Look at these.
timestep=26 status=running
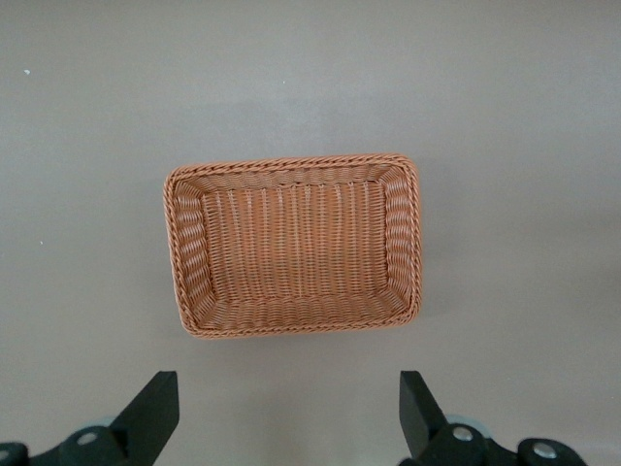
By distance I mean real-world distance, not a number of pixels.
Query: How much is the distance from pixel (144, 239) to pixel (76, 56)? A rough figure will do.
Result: roughly 11 in
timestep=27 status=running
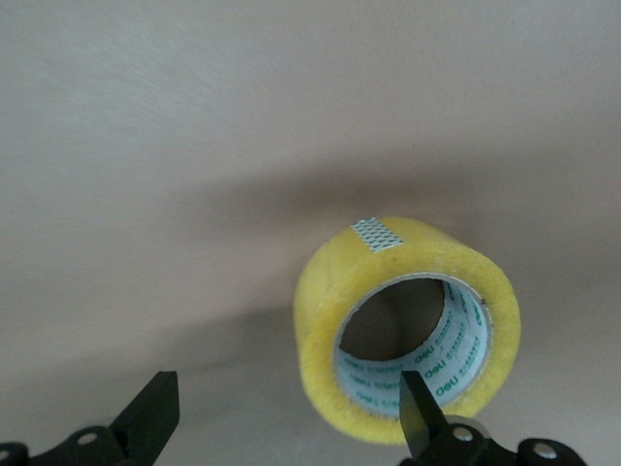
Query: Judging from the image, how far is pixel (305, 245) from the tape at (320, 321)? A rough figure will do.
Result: roughly 2 in
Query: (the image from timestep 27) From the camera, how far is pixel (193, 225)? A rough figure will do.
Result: roughly 7 in
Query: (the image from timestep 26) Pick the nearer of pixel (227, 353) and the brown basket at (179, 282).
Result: the brown basket at (179, 282)
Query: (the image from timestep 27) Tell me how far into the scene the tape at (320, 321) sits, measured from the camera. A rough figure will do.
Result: roughly 6 in
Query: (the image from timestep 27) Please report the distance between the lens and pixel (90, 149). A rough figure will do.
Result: roughly 7 in
